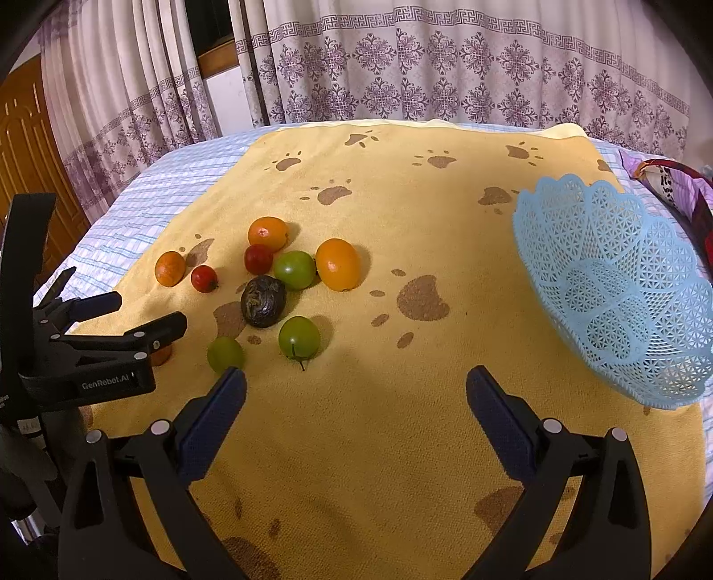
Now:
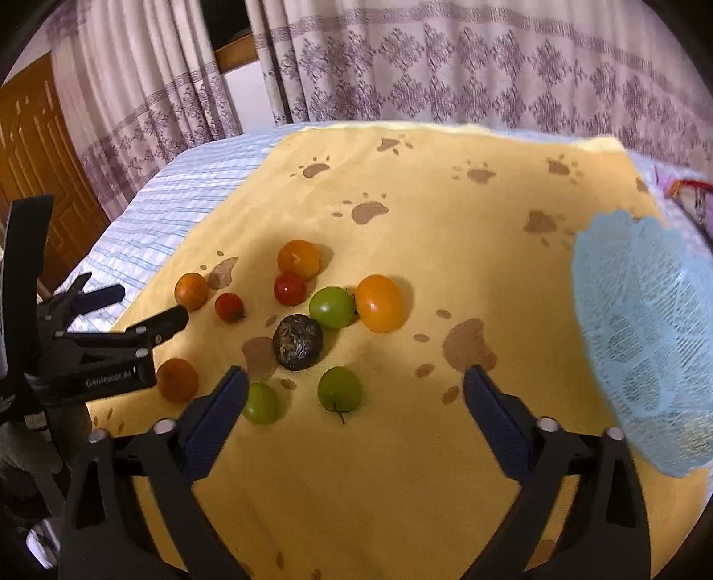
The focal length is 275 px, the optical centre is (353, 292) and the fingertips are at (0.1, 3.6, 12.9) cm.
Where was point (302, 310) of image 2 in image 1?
[268, 273]
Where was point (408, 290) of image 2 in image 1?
[366, 255]
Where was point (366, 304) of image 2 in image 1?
[325, 264]
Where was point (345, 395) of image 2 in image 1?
[303, 341]
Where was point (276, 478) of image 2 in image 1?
[240, 430]
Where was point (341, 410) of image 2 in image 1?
[300, 356]
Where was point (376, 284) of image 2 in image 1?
[335, 246]
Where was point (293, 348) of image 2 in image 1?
[258, 303]
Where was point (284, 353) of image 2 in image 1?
[250, 308]
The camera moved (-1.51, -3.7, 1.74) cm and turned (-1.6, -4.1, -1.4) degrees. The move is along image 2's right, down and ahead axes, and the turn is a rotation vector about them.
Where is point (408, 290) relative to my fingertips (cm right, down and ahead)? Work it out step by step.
In image 1: (366, 255)
Lens distortion: small
Without the rotation = (366, 255) rotated by (1.6, 4.1, 1.4) degrees = (387, 247)
Parallax in y = 247 - 290 = -43 px
Pixels from centre = 247 - 292 = -45 px
Depth = (focal length * move down - pixels from centre * move ahead) / parallax = (275 * (-3.7) - (-45) * 1.74) / (-43) = (-1017.5 - (-78.3)) / (-43) = -939.2 / (-43) = 21.8 cm
Right of the camera = (x - centre x) * depth / focal length = (408 - 353) * 21.8 / 275 = 4.4 cm
Down from the camera = (y - centre y) * depth / focal length = (290 - 292) * 21.8 / 275 = -0.2 cm
Offset = (right, down, depth) - fingertips = (4.4, -0.2, 21.8) - (0.1, 3.6, 12.9) = (4.3, -3.8, 8.9) cm
Is that point where the fingertips would close? no
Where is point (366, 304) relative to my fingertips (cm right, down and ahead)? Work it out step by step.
In image 1: (325, 264)
Lens distortion: small
Without the rotation = (325, 264) rotated by (1.6, 4.1, 1.4) degrees = (345, 256)
Parallax in y = 256 - 304 = -48 px
Pixels from centre = 256 - 292 = -36 px
Depth = (focal length * move down - pixels from centre * move ahead) / parallax = (275 * (-3.7) - (-36) * 1.74) / (-48) = (-1017.5 - (-62.64)) / (-48) = -954.86 / (-48) = 19.9 cm
Right of the camera = (x - centre x) * depth / focal length = (366 - 353) * 19.9 / 275 = 0.9 cm
Down from the camera = (y - centre y) * depth / focal length = (304 - 292) * 19.9 / 275 = 0.9 cm
Offset = (right, down, depth) - fingertips = (0.9, 0.9, 19.9) - (0.1, 3.6, 12.9) = (0.8, -2.7, 7.0) cm
Is that point where the fingertips would close? no
